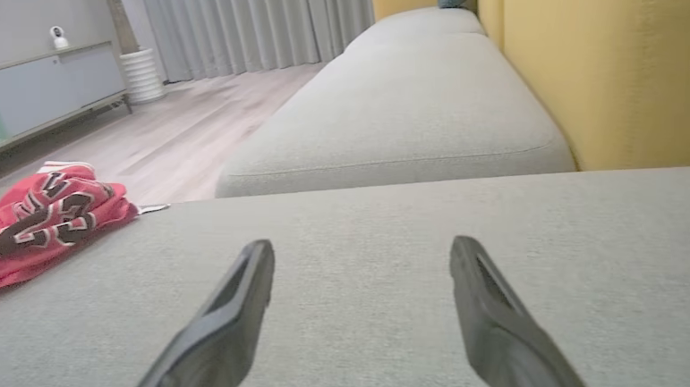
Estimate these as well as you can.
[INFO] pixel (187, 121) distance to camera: 2.66 m
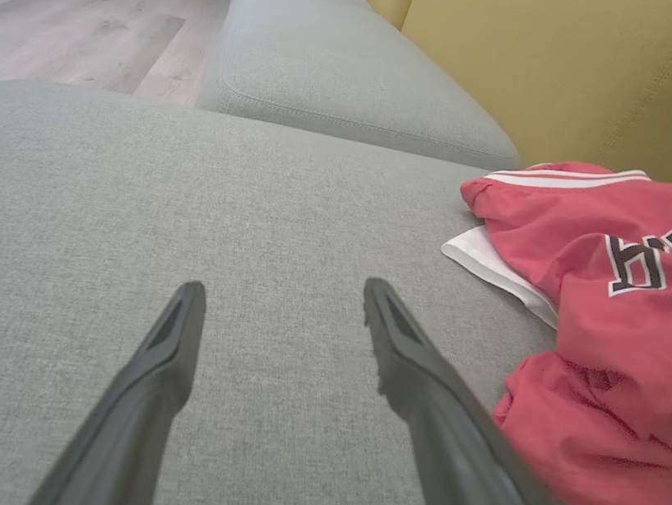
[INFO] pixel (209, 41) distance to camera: 1.85 m
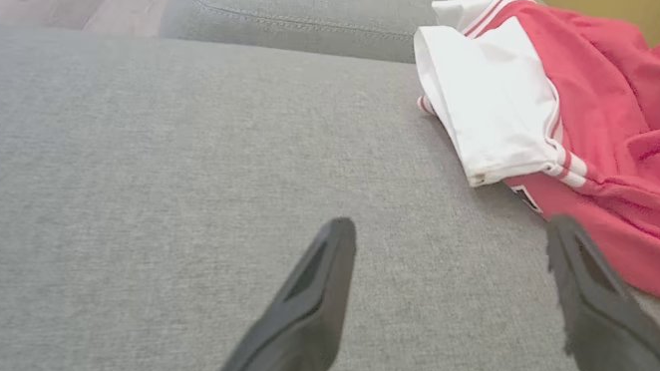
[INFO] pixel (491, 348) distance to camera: 0.19 m
